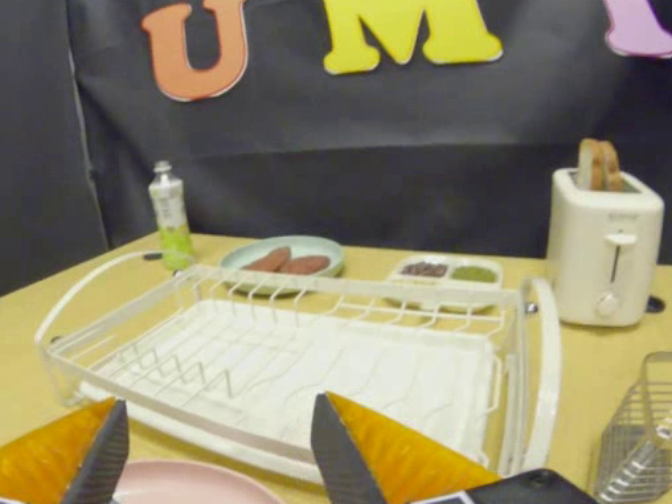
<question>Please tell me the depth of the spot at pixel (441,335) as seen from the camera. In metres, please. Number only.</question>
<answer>0.429</answer>
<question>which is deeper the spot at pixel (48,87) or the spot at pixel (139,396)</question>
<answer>spot at pixel (48,87)</answer>
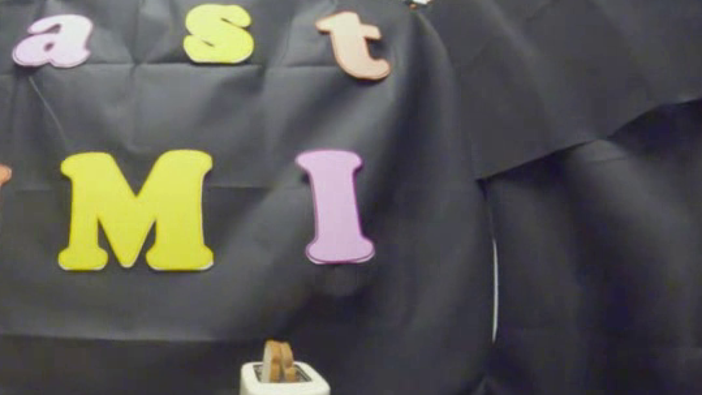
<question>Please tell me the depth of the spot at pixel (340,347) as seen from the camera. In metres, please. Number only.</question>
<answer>0.895</answer>
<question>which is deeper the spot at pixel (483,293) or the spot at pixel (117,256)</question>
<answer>spot at pixel (483,293)</answer>
